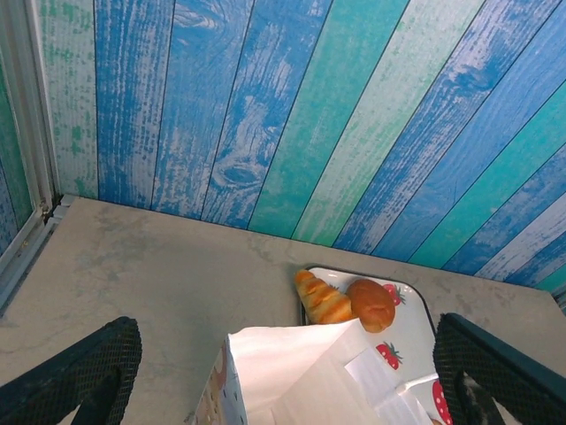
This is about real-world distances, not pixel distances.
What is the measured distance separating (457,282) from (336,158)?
43.6 cm

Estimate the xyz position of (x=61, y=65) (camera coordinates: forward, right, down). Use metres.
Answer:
(0.475, -0.310, -0.205)

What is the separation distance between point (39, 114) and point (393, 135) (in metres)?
0.546

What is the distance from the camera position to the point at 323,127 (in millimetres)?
564

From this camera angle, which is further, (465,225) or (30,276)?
(465,225)

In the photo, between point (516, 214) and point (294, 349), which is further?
point (516, 214)

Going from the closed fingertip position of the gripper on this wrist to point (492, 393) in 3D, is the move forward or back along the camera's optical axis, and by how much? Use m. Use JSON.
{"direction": "back", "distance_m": 0.026}

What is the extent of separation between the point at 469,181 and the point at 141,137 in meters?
0.591

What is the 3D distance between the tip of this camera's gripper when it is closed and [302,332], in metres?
0.187

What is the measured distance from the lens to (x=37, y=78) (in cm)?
47.1

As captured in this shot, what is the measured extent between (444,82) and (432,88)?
0.062 ft

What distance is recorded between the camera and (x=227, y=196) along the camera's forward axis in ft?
2.132

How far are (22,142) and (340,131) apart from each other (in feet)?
1.605

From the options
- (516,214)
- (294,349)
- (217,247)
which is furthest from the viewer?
(516,214)

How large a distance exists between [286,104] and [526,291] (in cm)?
76.5

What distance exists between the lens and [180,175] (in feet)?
2.012

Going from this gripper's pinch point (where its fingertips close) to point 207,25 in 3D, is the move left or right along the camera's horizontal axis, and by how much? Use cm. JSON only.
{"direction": "left", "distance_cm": 10.2}

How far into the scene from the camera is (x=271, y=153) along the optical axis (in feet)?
1.946

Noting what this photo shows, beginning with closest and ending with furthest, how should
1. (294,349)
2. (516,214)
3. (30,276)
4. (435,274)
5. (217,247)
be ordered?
(294,349) → (30,276) → (217,247) → (516,214) → (435,274)

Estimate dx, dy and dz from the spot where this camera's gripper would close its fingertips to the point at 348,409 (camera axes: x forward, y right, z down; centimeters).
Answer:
(22.4, 5.9, 15.0)

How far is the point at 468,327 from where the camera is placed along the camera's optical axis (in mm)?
81

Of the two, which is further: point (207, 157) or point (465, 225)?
point (465, 225)

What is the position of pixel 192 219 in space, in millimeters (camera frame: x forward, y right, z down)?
(660, -176, 12)

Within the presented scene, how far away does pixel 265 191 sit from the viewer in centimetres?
64.8

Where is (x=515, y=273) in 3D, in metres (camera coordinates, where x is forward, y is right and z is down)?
(0.846, 0.570, 0.149)

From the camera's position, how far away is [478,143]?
59.3 centimetres

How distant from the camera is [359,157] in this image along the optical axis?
1.983 ft
